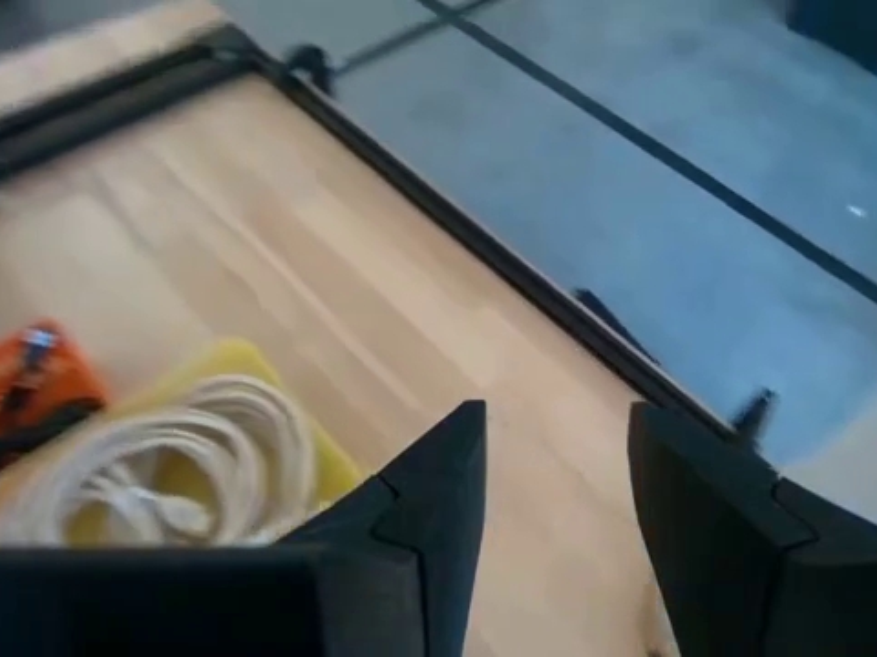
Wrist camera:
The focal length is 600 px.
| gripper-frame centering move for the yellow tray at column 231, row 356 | left by 22.7 cm / down by 13.0 cm |
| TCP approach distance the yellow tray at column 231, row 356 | 32.9 cm |
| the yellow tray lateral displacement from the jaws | left by 22.7 cm |
